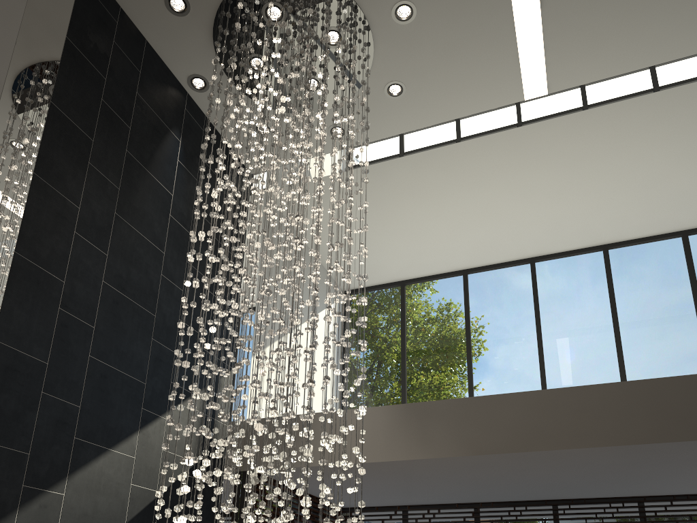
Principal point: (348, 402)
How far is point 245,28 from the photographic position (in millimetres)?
4353

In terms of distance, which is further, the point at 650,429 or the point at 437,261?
the point at 437,261

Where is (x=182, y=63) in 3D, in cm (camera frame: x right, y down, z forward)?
(-141, -286, 496)

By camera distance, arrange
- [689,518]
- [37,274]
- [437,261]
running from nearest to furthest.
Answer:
[37,274], [689,518], [437,261]

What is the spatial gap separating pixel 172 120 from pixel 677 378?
14.9 ft

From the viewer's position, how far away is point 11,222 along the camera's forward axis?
3.40 m

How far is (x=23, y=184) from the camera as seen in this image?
3496 millimetres

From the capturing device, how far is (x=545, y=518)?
6.56 meters

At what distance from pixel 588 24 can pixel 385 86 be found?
165 cm

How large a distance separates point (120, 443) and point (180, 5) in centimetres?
339

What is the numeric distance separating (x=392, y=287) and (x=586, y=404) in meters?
4.25

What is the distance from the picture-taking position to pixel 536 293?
292 inches

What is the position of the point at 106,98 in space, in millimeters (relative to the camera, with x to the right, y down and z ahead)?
(-1751, -2200, 4248)

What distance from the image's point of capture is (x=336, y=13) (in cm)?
450

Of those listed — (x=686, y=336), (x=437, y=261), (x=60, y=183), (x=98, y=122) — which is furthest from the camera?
(x=437, y=261)

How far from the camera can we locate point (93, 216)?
4.01 metres

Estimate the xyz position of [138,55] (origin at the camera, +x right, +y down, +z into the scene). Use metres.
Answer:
(-1.66, -2.74, 4.64)

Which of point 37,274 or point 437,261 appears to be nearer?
point 37,274

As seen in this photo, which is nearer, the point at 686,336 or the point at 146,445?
the point at 146,445

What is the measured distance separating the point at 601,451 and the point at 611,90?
10.4 ft

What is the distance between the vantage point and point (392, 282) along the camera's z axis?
8244mm

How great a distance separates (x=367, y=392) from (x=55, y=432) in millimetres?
4793

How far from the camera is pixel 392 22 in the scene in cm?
457
